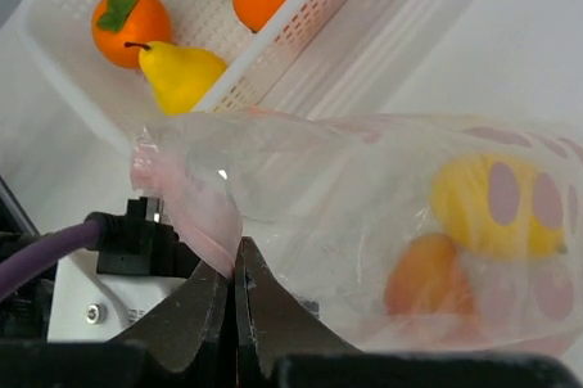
Q1. Edge to edge, how wide is the yellow fruit at <496, 203>? Give it in centimetres.
A1. 8.3 cm

Q2. What's the camera depth reading for the yellow fruit at <496, 203>? Give it in centimetres.
A2. 32.1 cm

